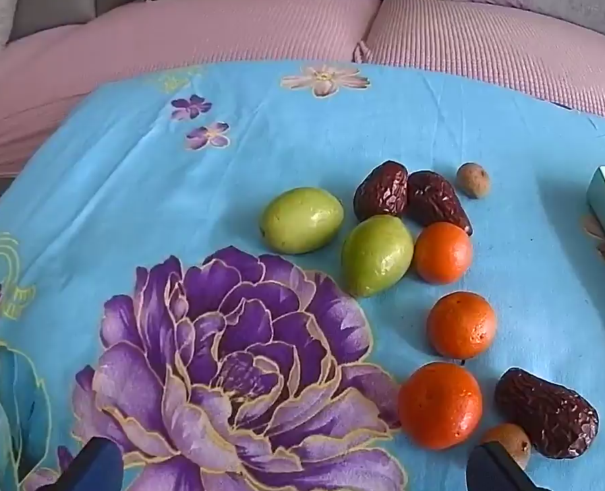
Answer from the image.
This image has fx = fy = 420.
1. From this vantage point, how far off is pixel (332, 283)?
9.2 in from the camera.
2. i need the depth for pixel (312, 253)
The camera is 9.9 in from pixel (312, 253).
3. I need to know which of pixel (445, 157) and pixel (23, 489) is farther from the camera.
Pixel (445, 157) is farther.
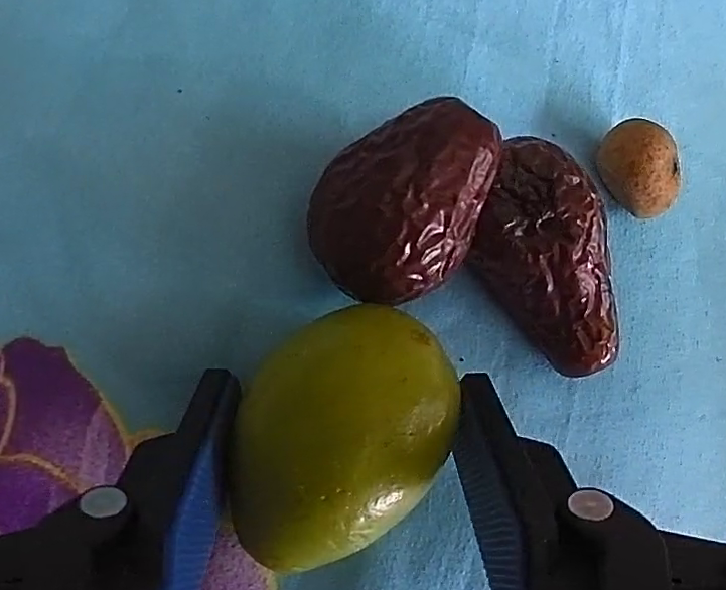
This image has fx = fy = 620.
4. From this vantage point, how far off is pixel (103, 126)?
4.8 in from the camera.
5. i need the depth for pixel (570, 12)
The camera is 6.7 in from pixel (570, 12).
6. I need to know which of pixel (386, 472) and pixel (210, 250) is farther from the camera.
Pixel (210, 250) is farther.
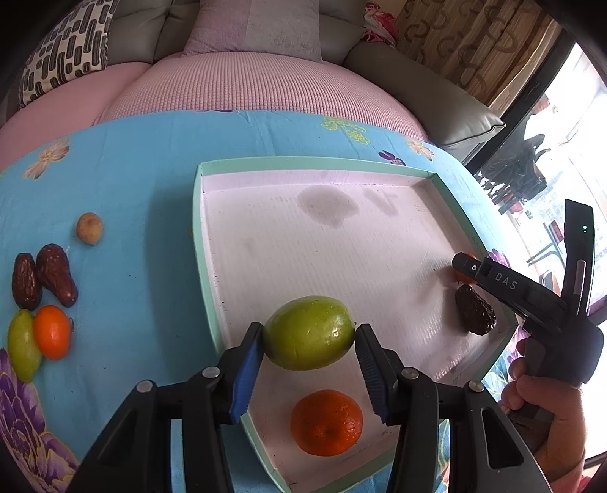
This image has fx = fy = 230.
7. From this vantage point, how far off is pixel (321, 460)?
4.2 in from the camera.
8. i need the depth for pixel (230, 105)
The camera is 11.0 in from pixel (230, 105).
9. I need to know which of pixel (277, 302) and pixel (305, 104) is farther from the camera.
Pixel (305, 104) is farther.
